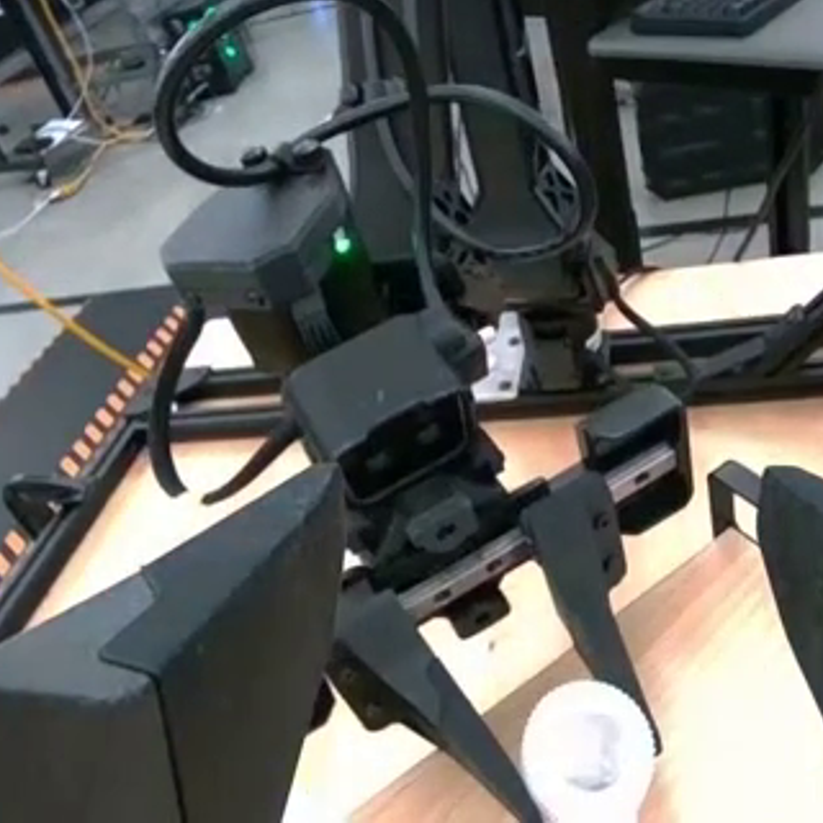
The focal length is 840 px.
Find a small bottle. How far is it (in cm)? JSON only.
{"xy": [587, 741], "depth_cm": 21.5}
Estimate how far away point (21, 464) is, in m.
2.263
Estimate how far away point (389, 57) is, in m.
0.356
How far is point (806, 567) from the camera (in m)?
0.094
